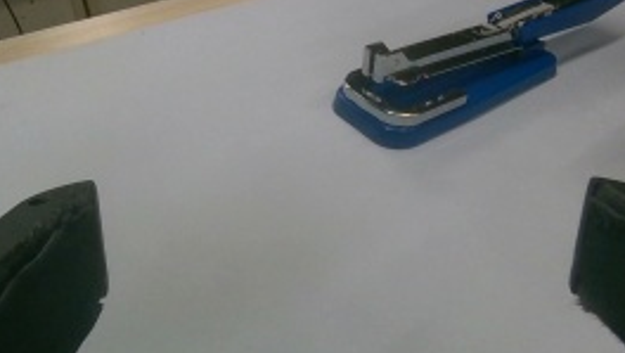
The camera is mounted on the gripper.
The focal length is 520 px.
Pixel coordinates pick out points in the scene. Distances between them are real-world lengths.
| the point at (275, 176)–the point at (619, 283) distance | 7 inches |
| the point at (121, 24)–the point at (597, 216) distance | 17 inches |
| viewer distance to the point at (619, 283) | 3 inches |
